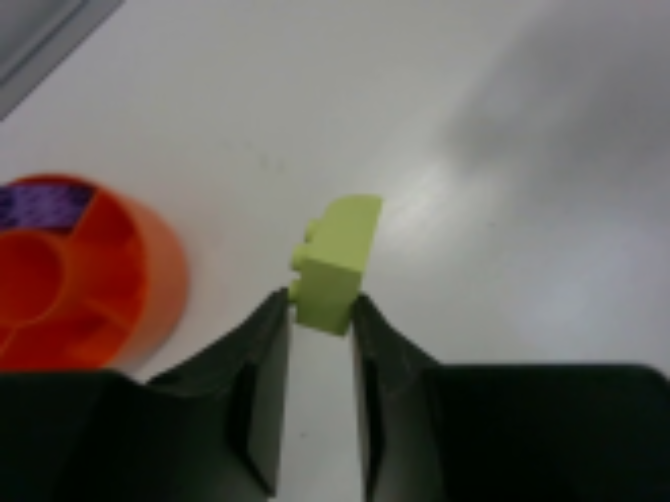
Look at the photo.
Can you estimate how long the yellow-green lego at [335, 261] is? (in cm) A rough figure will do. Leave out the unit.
5
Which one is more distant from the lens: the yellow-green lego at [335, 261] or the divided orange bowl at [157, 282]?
divided orange bowl
